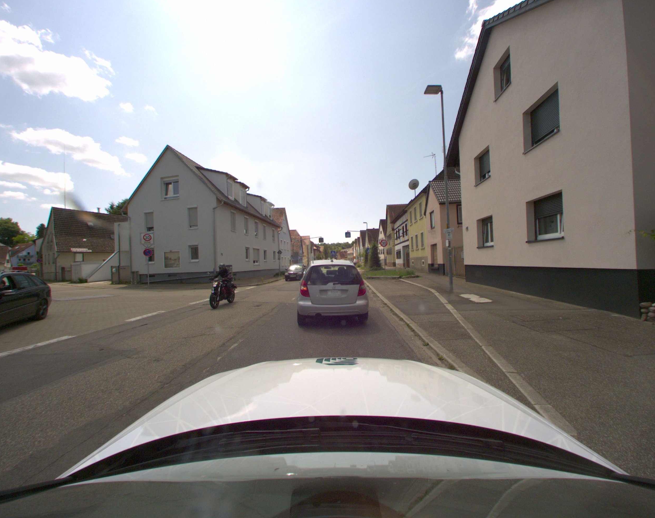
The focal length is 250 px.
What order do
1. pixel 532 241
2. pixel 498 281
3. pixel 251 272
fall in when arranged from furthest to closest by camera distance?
pixel 251 272, pixel 498 281, pixel 532 241

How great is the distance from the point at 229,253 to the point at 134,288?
275 inches

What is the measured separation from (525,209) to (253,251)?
23.6 metres

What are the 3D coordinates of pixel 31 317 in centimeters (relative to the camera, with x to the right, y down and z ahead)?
(-821, 161, 722)

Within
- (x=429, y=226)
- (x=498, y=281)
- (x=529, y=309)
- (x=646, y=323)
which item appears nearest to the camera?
(x=646, y=323)

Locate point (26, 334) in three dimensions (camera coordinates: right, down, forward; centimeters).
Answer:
(-673, 167, 583)

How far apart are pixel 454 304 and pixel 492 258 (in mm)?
3930

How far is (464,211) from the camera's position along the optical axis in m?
12.9

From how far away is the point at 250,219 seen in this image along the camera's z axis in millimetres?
26733

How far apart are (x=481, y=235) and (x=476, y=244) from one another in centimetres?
46

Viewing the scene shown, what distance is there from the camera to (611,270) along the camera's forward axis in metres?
5.31

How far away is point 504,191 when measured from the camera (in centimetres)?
917

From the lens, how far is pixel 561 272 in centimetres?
668

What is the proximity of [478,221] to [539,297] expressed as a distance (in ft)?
16.2

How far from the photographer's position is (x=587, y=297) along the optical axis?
5916 millimetres

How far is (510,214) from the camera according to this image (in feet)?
29.0

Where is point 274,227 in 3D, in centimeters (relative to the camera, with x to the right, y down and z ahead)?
(-713, -416, 3466)

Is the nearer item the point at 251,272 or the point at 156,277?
the point at 156,277

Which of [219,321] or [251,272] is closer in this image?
[219,321]

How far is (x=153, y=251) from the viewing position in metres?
21.7

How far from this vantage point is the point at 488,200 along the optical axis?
10.3 m

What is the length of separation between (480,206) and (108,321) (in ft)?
45.9

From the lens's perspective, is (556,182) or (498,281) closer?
(556,182)
